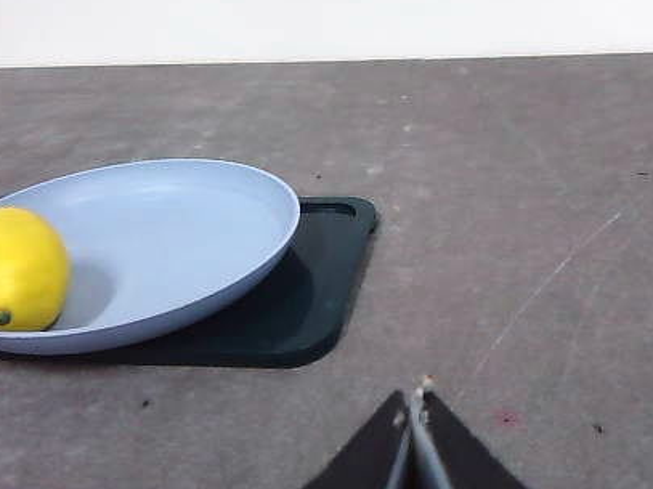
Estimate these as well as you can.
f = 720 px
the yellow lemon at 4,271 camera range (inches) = 13.5
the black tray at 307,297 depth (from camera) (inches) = 15.1
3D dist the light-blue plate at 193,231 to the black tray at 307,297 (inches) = 4.1
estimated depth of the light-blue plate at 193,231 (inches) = 17.7
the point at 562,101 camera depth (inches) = 24.3
